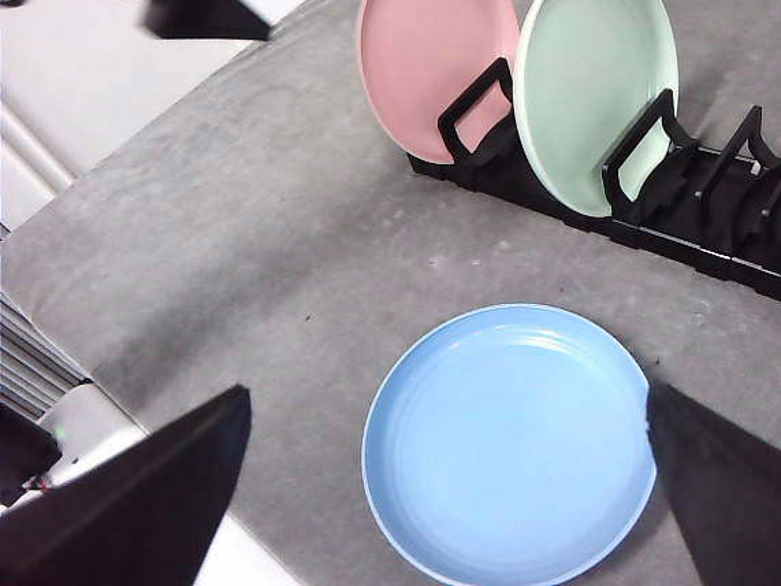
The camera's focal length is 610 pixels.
### The black dish rack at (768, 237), left of the hand or right of it?
right

### I need the approach-axis distance from the fingertips to the blue plate at (509, 470).
8.9 inches

### Horizontal alignment with the green plate at (597, 58) requires moving which way, left or right?
right

### Forward gap along the tool axis between gripper tips and the green plate at (597, 58)?
16.4 inches

### Tell me how much farther the gripper must advance to line up with the black dish rack.
12.8 inches

